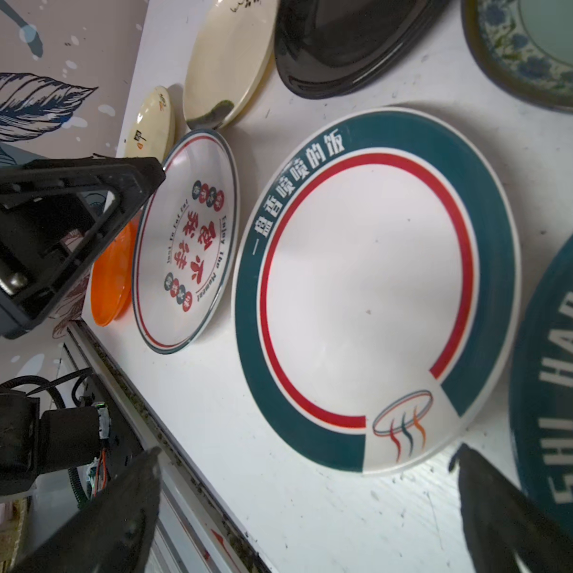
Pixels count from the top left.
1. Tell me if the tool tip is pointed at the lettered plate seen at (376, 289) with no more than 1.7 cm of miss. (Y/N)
N
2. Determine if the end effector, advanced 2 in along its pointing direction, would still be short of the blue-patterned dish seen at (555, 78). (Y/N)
Y
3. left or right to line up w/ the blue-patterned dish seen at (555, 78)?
right
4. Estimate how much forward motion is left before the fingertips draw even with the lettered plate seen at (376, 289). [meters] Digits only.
0.096
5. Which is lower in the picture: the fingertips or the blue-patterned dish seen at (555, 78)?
the fingertips
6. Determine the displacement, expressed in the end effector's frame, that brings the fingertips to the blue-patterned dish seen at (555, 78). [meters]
0.099 right, then 0.097 up, then 0.086 forward
